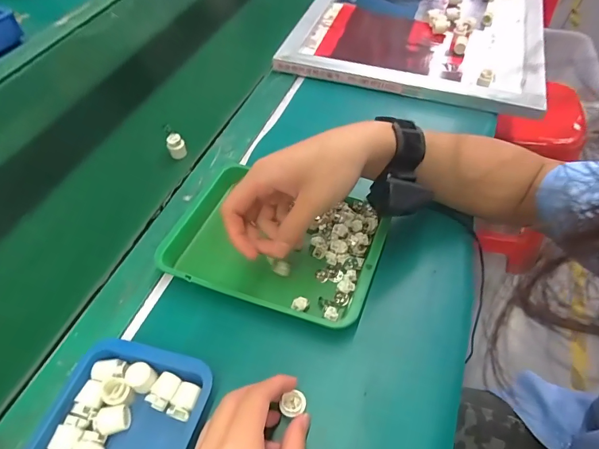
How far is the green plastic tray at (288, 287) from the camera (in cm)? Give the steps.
Endpoints: (180, 219), (371, 283)
Physical span: about 22.4 cm
Apparent span = sqrt((371 - 180)^2 + (283 - 219)^2) = 201 px
Focal length: about 390 px
Depth = focal length * physical span / apparent span = 390 * 22.4 / 201 = 43.5 cm
